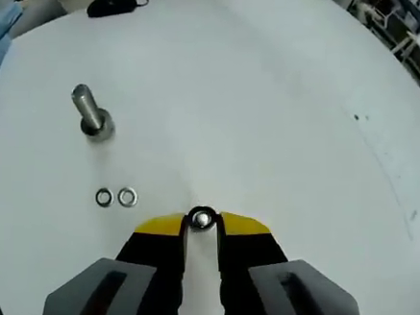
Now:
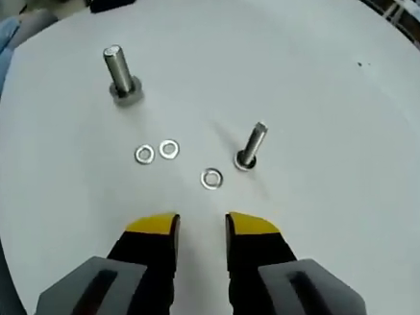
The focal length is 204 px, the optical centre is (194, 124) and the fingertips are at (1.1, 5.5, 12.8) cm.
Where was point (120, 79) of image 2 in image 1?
[89, 117]
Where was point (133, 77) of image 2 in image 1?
[104, 114]
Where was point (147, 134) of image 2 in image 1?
[108, 178]
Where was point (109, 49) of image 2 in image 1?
[77, 91]
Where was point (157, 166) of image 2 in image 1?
[113, 211]
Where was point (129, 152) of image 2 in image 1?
[90, 192]
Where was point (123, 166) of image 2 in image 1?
[84, 204]
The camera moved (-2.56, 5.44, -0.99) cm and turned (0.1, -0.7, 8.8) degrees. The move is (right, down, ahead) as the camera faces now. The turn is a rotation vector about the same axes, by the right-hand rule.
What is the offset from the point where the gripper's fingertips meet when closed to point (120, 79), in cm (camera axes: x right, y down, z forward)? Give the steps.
In image 1: (89, 117)
Lens distortion: too large to triangulate
Estimated depth ≈ 19.0 cm
Right of the camera ≈ -7.4 cm
Down from the camera ≈ -4.5 cm
Offset = (right, down, depth) - fingertips = (-7.4, -4.5, 19.0) - (1.1, 5.5, 12.8) = (-8.5, -10.0, 6.2) cm
If I closed now, would that point be between the fingertips? no
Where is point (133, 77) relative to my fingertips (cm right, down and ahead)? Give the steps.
In image 1: (104, 114)
Lens distortion: small
Corrected for the turn = (104, 114) rotated by (-0.1, 0.7, -8.8) degrees = (107, 128)
Disparity in y = 128 - 77 = 51 px
Pixels from centre = 128 - 124 = 4 px
Depth = (focal length * move down - pixels from centre * move ahead) / disparity = (204 * 5.44 - 4 * (-0.99)) / 51 = (1109.76 - (-3.96)) / 51 = 1113.72 / 51 = 21.8 cm
Right of the camera ≈ -7.0 cm
Down from the camera ≈ -5.3 cm
Offset = (right, down, depth) - fingertips = (-7.0, -5.3, 21.8) - (1.1, 5.5, 12.8) = (-8.1, -10.8, 9.0) cm
If I closed now, would that point be between the fingertips? no
